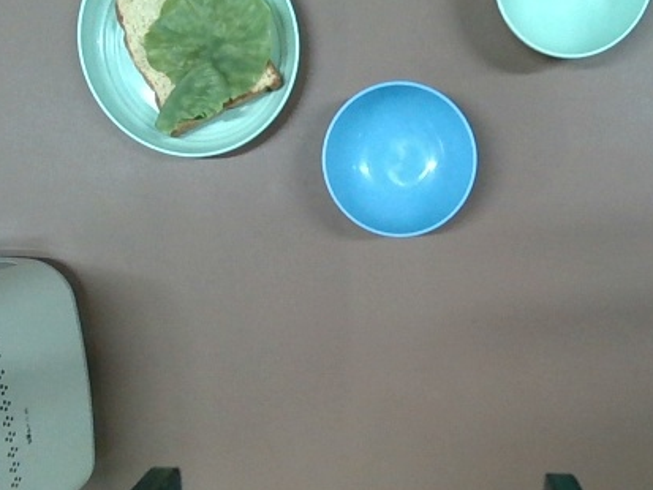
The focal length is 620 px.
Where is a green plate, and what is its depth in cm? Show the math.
Location: (120, 90)
Opposite edges: (78, 41), (298, 41)
Size in pixels = 298 − 78 = 220 px
Real size ≈ 19.7 cm
Depth = focal length × real size / size in pixels = 620 × 19.7 / 220 = 55.5 cm
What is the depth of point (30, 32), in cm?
56.8
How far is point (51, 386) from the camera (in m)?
0.542
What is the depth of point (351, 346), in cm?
62.4
